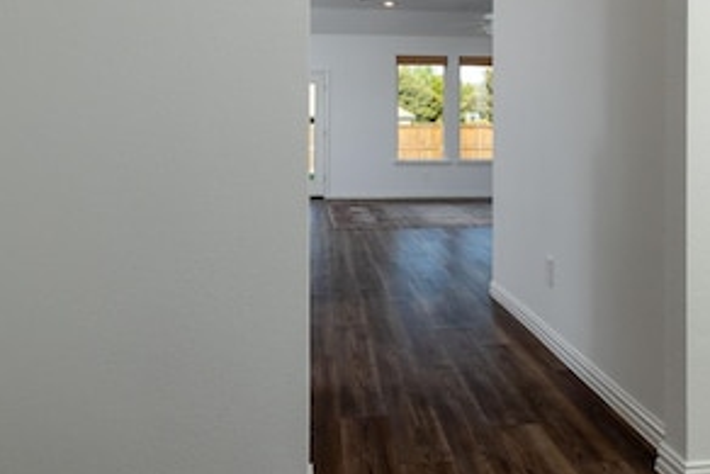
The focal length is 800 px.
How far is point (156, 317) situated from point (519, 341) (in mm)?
2250

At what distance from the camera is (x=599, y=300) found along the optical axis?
310cm

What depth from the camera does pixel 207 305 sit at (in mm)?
2148

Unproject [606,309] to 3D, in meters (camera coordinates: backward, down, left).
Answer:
(-3.02, 0.28, -0.97)

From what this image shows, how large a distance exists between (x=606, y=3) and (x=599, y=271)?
1.04 meters

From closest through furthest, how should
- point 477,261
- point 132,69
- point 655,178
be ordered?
point 132,69, point 655,178, point 477,261

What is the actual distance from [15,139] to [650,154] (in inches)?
73.0

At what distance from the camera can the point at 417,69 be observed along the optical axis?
12.2 metres

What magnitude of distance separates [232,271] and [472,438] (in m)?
1.08

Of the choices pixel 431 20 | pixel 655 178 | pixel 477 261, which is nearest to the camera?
pixel 655 178

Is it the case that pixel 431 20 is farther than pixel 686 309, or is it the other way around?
pixel 431 20

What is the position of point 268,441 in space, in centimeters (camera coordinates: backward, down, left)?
(-219, 52, 21)

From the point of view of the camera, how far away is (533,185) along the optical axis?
402 cm

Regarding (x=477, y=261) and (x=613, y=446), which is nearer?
(x=613, y=446)

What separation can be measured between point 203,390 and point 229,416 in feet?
0.32

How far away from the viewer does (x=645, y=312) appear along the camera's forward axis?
264 centimetres

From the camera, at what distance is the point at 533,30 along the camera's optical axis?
12.9 ft

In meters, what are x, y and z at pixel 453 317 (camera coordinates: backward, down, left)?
(-4.47, 0.43, -0.56)

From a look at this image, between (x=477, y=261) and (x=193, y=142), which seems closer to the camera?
(x=193, y=142)

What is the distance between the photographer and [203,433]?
7.17 ft

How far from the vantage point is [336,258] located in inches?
261

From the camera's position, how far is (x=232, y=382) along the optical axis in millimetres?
2171

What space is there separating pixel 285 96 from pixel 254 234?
37cm
